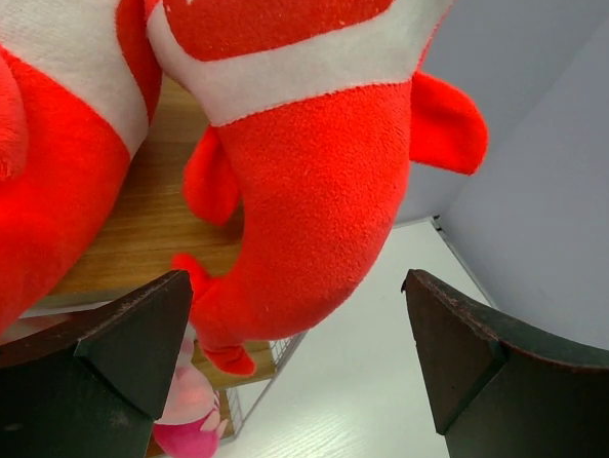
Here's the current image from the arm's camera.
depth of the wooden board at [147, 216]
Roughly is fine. 20 centimetres
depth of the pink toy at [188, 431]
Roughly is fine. 41 centimetres
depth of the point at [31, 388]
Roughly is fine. 7 centimetres
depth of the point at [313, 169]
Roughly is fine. 14 centimetres
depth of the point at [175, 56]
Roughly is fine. 15 centimetres
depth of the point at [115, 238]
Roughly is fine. 19 centimetres
